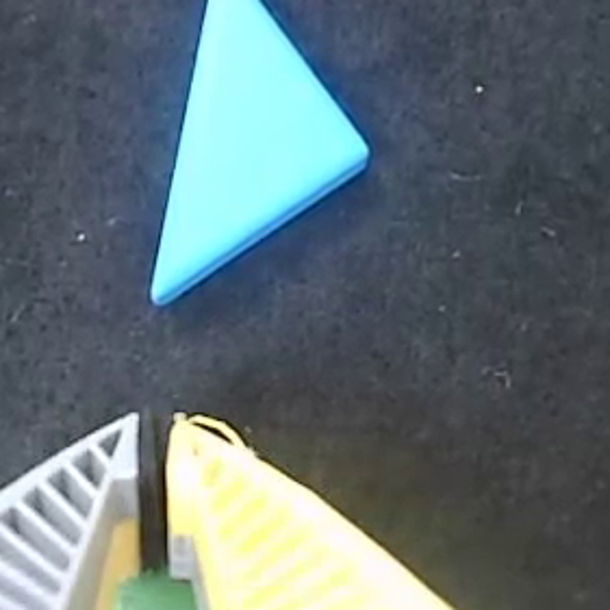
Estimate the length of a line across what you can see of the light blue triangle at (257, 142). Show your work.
Actual size ~ 2.4 cm
Opposite edges: (181, 128), (367, 164)
Size in the image = sqrt((367 - 181)**2 + (164 - 128)**2) = 189 px
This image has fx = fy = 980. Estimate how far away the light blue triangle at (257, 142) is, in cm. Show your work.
Distance from the camera = focal length * actual size / size in the image = 980 * 2.4 / 189 = 12.4 cm
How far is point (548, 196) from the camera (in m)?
0.13
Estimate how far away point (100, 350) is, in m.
0.13
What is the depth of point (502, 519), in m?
0.13
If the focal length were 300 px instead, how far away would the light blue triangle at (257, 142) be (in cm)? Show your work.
Distance from the camera = focal length * actual size / size in the image = 300 * 2.4 / 189 = 3.8 cm
